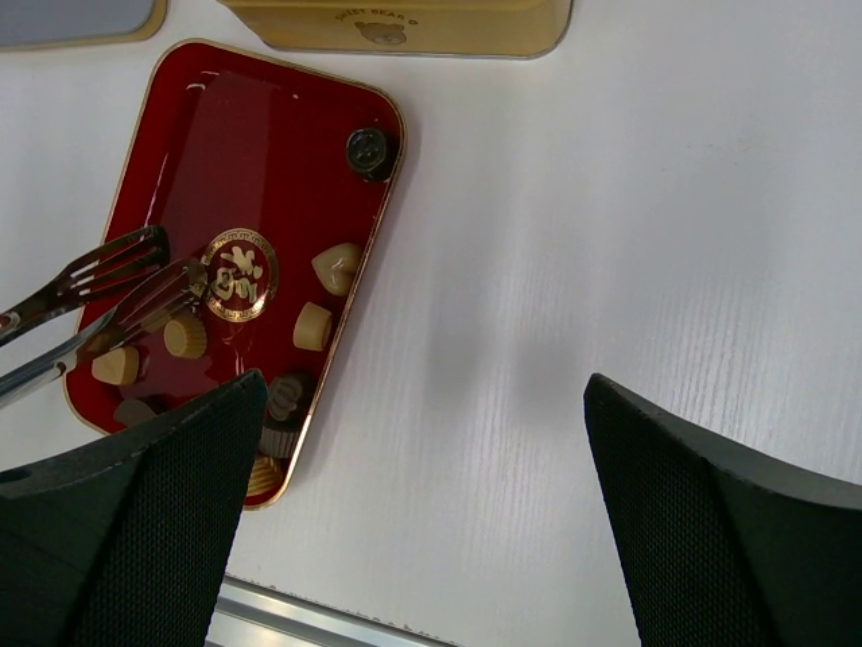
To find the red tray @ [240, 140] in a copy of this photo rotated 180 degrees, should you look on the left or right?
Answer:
Right
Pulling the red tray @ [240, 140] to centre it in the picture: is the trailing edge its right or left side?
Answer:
Left
